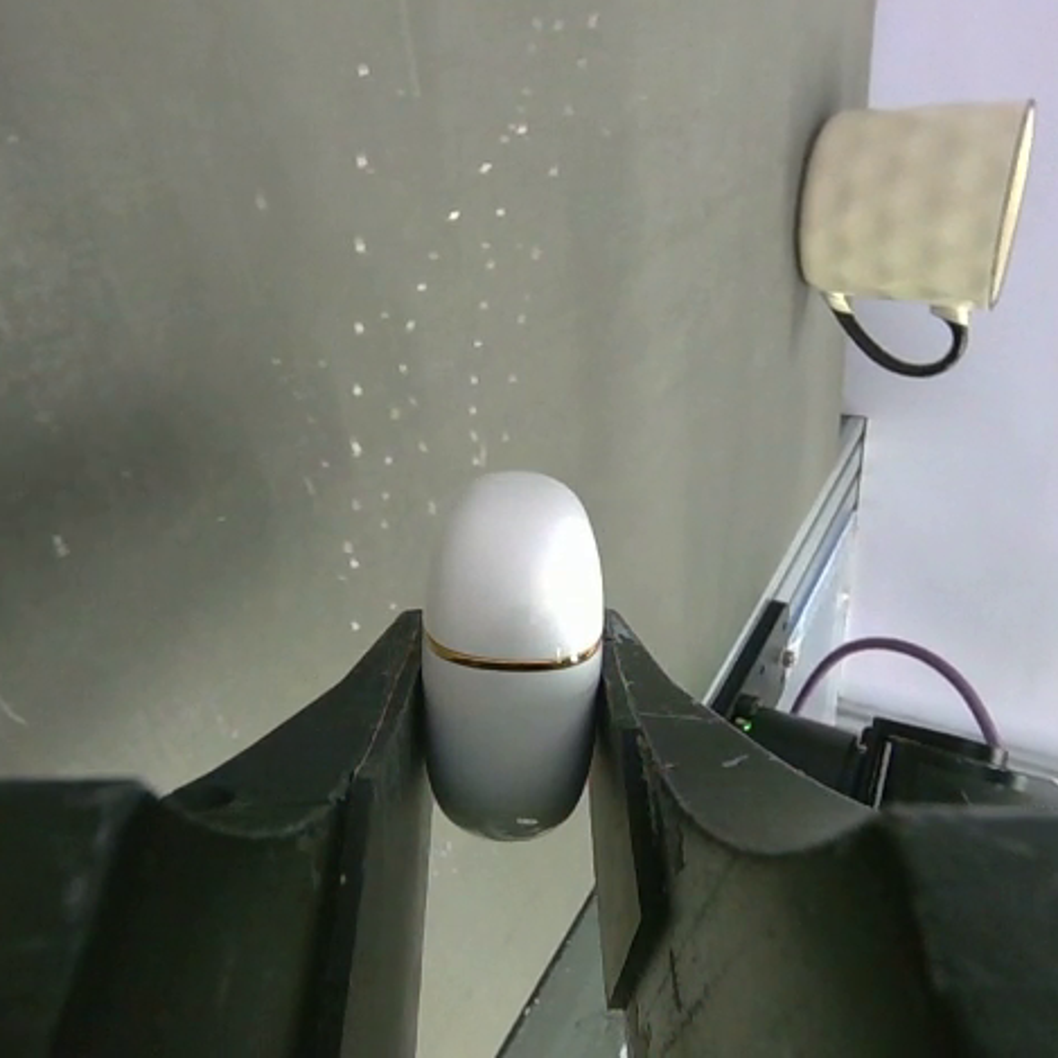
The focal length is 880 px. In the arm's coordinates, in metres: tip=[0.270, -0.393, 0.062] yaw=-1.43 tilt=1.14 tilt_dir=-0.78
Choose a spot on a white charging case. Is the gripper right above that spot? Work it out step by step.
White charging case: pixel (513, 630)
Going straight down, the gripper lands at: (308, 583)
Error right in the picture ≈ -0.037 m, ignoring height (the point only appears right of the landing spot because of the viewpoint)
Error up in the picture ≈ 0.018 m, ignoring height (the point only appears below the landing spot because of the viewpoint)
Picture right, in the arm's axes = (cos(yaw), sin(yaw)) = (cos(-1.43), sin(-1.43)) = (0.140, -0.990)
Picture up, in the arm's axes = (-sin(yaw), cos(yaw)) = (0.990, 0.140)
Move = error right · picture right + error up · picture up = -0.037 · (0.140, -0.990) + 0.018 · (0.990, 0.140) = (0.013, 0.039) m
Goal = tip + move = (0.270, -0.393) + (0.013, 0.039) = (0.283, -0.354) m
Length of the move = √(0.013² + 0.039²) = 0.041 m
Lined up (within 0.02 m)? 0.041 ≥ 0.02, so no
